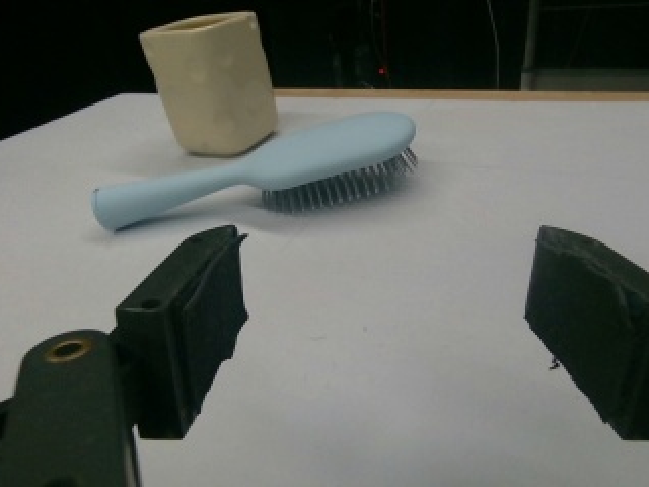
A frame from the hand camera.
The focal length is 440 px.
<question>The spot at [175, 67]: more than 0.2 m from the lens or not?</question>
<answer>yes</answer>
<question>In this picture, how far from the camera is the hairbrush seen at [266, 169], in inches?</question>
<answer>11.1 in</answer>
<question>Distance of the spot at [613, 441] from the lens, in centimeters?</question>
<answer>13.9 cm</answer>
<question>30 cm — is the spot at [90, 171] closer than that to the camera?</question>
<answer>no</answer>
